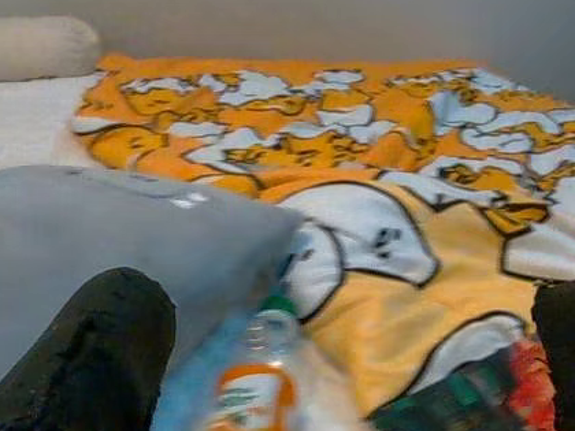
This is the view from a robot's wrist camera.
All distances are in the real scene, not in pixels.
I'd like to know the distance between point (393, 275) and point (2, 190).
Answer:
10.9 inches.
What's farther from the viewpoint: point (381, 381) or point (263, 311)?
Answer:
Point (263, 311).
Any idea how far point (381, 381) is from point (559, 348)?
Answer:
10.8 inches.
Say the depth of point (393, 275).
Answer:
17.1 inches.
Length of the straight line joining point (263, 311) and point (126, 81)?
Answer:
30.8 inches.
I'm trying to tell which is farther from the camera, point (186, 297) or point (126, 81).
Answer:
Point (126, 81).
